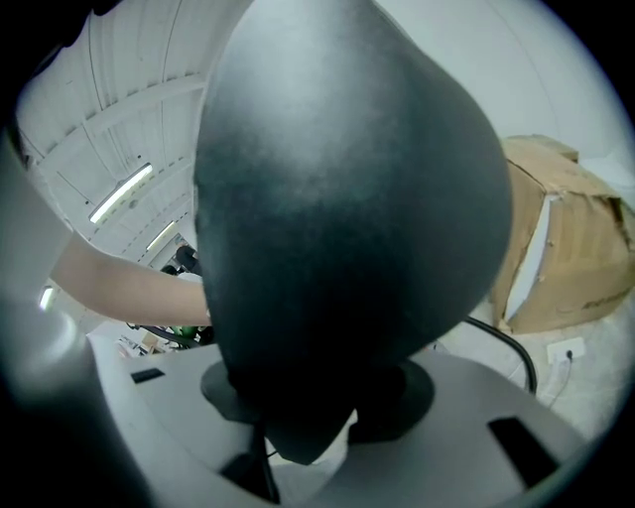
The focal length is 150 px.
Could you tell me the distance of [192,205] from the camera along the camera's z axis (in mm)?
4177

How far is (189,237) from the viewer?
4308 millimetres

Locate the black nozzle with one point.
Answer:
[347, 218]

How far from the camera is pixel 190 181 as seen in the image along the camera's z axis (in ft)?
9.615
